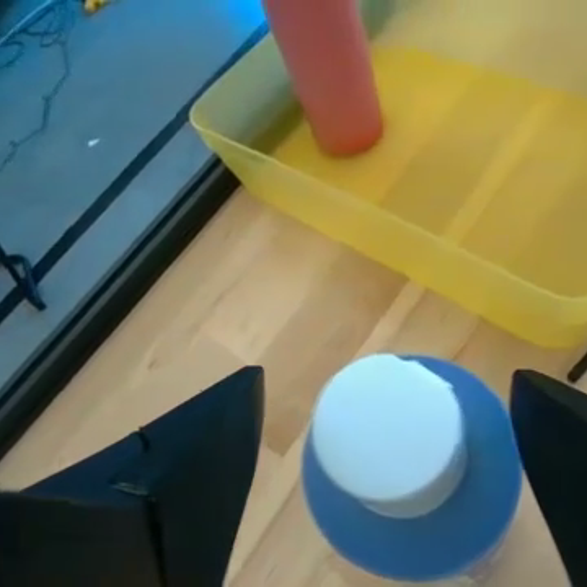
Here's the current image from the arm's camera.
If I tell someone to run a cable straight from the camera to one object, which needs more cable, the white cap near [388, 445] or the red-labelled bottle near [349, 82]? the red-labelled bottle
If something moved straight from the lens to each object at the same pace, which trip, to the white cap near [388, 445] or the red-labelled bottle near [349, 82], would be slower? the red-labelled bottle
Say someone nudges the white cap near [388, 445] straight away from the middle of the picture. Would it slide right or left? right
